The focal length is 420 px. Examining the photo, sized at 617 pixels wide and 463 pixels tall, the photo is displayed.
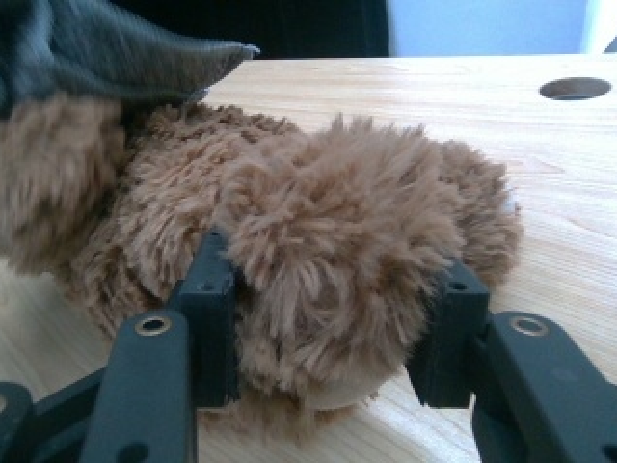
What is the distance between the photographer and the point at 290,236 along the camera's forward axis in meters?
0.081

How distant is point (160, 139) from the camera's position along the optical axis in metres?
0.158

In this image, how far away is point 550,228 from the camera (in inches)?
9.42

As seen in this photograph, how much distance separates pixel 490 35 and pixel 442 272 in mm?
1779

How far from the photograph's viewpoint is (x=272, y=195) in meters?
0.086

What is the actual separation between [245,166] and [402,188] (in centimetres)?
3.4

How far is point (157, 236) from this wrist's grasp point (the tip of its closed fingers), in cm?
4.3

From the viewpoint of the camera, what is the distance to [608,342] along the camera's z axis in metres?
0.181

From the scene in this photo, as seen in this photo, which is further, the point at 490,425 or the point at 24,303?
the point at 24,303

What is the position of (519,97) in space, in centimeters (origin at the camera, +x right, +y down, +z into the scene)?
(18.1, -11.5, 37.2)

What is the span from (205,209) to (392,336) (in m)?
0.062

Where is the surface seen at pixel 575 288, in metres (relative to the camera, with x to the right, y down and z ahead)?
(0.125, 0.027, 0.205)

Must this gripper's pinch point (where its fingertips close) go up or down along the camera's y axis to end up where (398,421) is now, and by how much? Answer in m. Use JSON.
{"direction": "down", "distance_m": 0.069}

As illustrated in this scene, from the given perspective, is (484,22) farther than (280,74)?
Yes

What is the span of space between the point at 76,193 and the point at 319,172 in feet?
0.333

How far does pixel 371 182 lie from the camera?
88 millimetres

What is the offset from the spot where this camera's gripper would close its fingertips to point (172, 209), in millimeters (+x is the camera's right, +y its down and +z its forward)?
(-40, -13, 7)

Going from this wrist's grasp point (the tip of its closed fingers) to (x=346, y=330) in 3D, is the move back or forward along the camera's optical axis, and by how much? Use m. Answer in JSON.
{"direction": "back", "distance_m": 0.034}

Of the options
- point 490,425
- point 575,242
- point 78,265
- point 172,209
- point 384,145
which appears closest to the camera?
point 490,425

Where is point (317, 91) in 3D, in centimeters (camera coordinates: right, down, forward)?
(0.9, -16.4, 49.3)

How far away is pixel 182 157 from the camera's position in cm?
13.9

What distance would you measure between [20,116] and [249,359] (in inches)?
5.24

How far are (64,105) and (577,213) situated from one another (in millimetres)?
263

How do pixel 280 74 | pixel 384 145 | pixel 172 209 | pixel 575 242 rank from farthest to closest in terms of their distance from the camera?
pixel 280 74
pixel 575 242
pixel 172 209
pixel 384 145

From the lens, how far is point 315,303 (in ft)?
0.260

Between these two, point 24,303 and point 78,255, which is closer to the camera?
point 78,255

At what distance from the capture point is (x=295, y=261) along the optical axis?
0.262 feet
